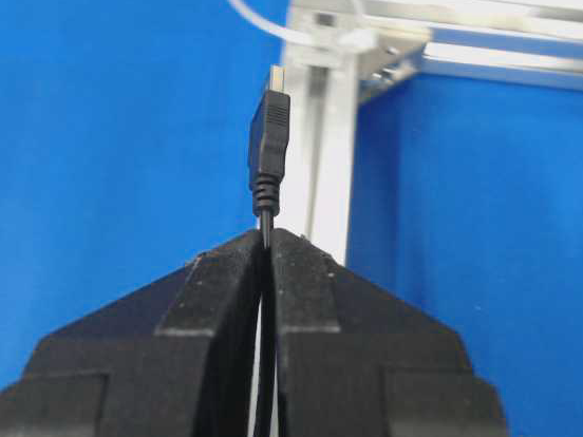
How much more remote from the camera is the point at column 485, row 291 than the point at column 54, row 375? Roughly 0.165 metres
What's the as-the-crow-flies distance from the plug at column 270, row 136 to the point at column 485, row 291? Roughly 0.111 metres
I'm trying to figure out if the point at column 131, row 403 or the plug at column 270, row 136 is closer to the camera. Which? The point at column 131, row 403
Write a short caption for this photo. A gripper holds up a black cable by its connector end in front of a white frame and a blue background.
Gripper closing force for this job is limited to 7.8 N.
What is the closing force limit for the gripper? The closing force limit is 7.8 N.
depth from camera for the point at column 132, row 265 Roughly 0.243 metres
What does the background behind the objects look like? It is a plain, solid blue surface.
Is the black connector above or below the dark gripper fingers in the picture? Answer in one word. Above
